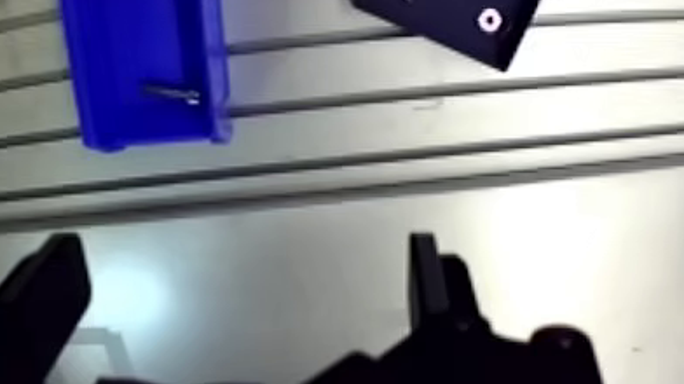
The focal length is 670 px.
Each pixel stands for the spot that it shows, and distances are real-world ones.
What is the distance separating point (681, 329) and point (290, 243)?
15.40 inches

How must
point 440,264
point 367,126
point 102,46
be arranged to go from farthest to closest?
1. point 367,126
2. point 102,46
3. point 440,264

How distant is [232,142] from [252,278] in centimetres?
12.0

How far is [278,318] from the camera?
0.584m

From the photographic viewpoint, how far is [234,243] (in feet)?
1.821

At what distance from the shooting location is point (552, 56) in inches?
19.80

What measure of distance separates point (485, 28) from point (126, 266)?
0.359 meters

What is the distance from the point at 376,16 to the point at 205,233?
0.227 metres

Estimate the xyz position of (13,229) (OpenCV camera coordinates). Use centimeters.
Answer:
(-29.2, 3.5, 54.3)

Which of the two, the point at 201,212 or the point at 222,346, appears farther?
the point at 222,346

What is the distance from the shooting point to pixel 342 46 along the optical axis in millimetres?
502

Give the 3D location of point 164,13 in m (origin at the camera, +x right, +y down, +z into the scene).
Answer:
(-0.136, -0.136, 0.487)

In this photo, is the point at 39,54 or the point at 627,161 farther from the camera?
the point at 627,161

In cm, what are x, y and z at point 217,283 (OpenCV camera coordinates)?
(-10.8, 7.9, 57.1)

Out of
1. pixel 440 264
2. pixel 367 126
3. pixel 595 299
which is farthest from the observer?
pixel 595 299

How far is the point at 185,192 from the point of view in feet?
1.805

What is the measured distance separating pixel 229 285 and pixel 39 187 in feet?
0.629

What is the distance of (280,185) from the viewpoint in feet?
1.796

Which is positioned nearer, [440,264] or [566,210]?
[440,264]

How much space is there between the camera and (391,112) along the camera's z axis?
0.523 metres

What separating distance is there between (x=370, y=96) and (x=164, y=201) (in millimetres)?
194

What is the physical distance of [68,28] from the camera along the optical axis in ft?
1.393

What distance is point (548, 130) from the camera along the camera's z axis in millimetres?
526
